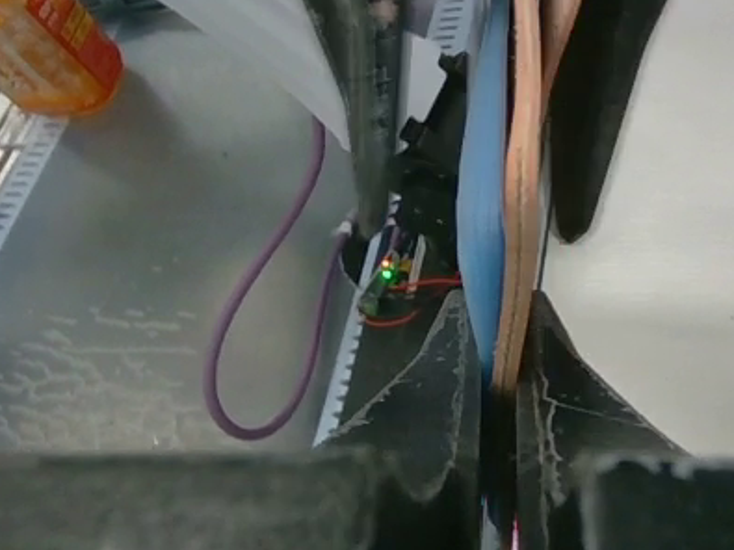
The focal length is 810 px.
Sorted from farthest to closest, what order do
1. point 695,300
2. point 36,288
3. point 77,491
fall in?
point 36,288 → point 695,300 → point 77,491

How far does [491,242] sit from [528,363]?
1.7 cm

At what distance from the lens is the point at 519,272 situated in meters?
0.100

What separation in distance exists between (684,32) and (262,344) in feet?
1.268

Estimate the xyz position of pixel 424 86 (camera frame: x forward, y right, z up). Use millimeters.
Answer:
(421, 31, 100)

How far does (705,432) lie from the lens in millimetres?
433

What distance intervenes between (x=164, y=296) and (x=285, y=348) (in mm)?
121

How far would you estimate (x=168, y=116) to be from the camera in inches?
29.08

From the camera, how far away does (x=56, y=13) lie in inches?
27.69

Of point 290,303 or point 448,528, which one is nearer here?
point 448,528

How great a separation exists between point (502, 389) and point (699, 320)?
0.409 meters

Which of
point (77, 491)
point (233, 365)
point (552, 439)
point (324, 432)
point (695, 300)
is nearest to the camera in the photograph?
point (77, 491)

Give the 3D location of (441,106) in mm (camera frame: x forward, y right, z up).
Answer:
(417, 40, 88)

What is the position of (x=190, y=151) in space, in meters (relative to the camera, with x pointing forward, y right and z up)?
(0.706, -0.144, 0.105)

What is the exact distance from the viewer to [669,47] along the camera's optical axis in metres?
0.568

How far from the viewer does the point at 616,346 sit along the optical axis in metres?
0.478

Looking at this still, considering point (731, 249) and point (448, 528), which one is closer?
point (448, 528)

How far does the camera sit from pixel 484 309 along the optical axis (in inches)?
4.18

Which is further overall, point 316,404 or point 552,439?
point 316,404

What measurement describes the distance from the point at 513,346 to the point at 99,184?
2.213 ft

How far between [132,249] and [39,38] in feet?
0.639

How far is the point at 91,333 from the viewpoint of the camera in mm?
646

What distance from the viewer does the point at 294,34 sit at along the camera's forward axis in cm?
39.7
